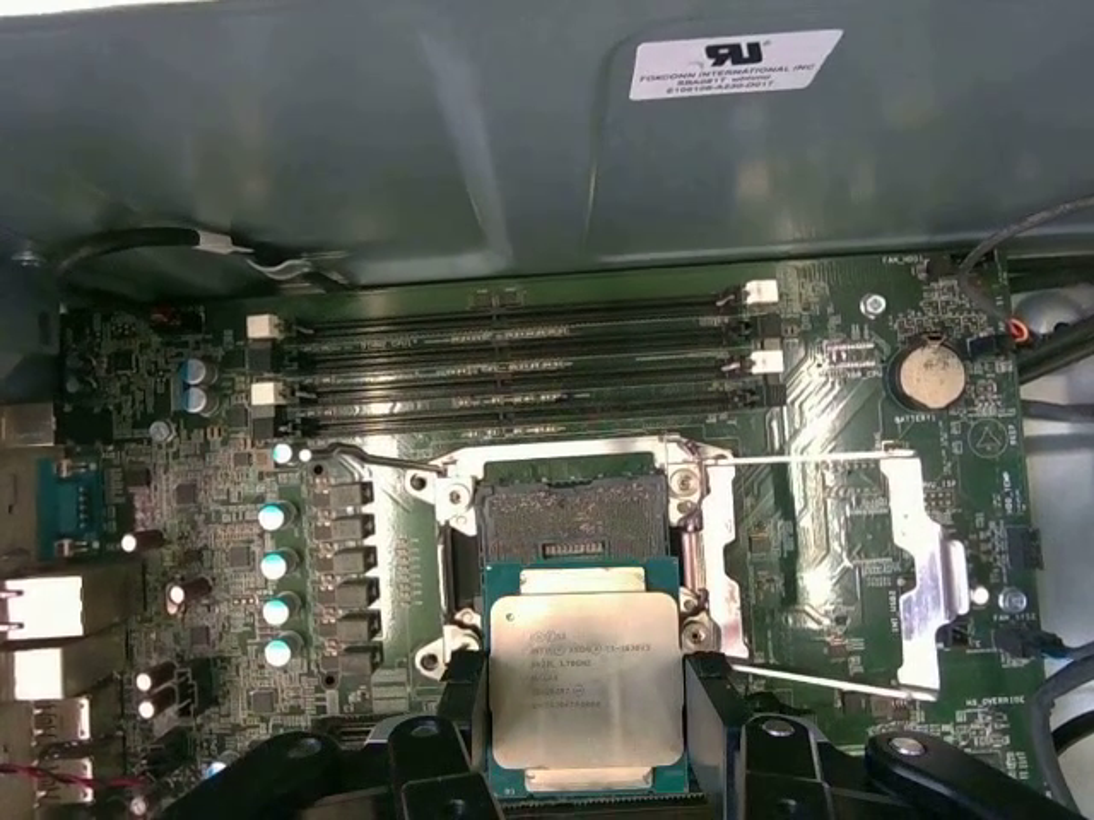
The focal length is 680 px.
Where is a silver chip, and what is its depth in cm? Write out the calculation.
Position in the image: (587, 679)
Edges: (583, 595), (588, 768)
Apparent size = sqrt((588 - 583)^2 + (768 - 595)^2) = 173 px
Physical size ≈ 3.8 cm
Depth = focal length * physical size / apparent size = 680 * 3.8 / 173 = 14.9 cm
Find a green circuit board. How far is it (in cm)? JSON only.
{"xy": [423, 371], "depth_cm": 21.4}
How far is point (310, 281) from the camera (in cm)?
20.9
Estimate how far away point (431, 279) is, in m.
0.218
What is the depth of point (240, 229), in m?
0.169
